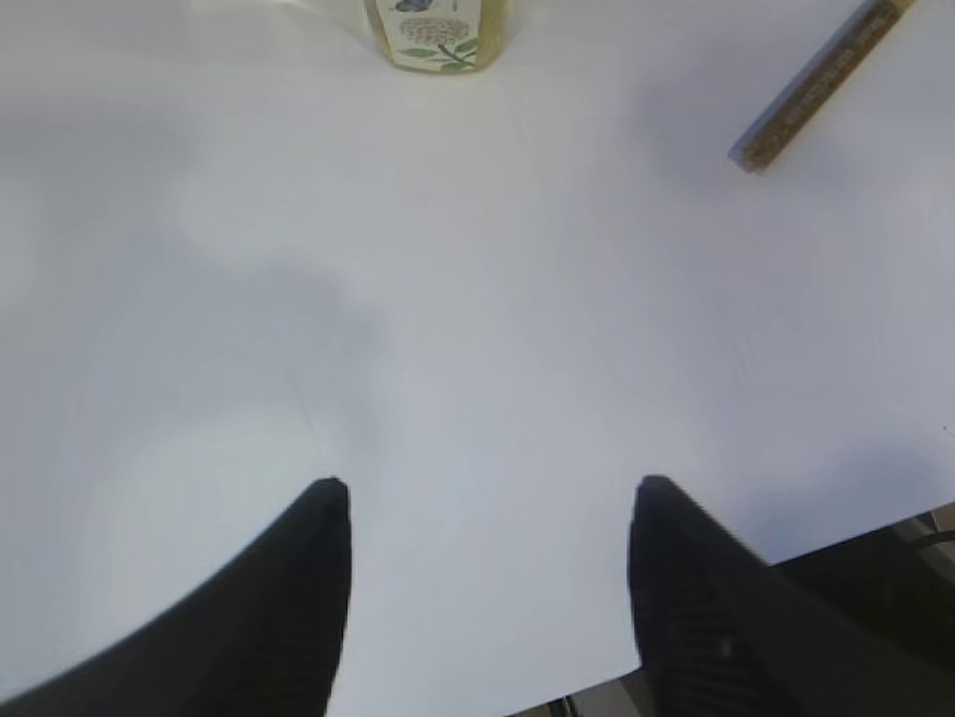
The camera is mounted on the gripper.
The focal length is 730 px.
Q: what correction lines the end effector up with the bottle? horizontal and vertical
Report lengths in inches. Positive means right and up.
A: [-0.8, 3.2]
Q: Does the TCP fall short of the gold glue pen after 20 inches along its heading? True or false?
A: false
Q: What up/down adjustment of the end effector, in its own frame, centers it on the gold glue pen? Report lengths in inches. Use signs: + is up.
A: 2.3
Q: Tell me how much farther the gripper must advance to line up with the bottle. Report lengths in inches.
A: 8.4
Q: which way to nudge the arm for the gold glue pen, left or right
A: right
